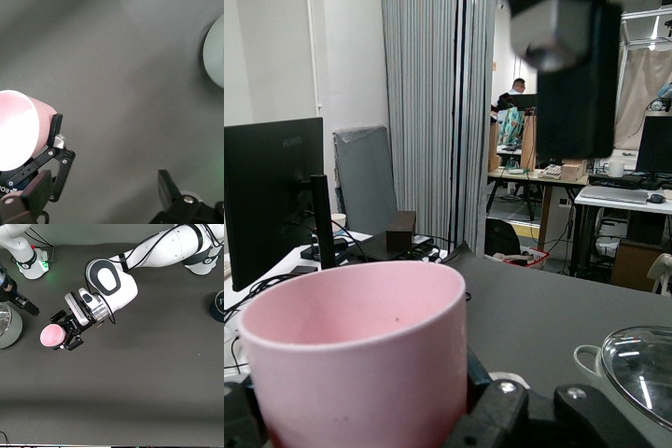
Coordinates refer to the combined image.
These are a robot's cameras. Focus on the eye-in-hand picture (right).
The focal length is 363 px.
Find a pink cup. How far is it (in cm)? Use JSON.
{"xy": [358, 350], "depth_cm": 8.8}
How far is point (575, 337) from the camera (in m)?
0.79
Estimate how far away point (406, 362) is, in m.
0.09
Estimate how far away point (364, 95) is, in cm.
235.4
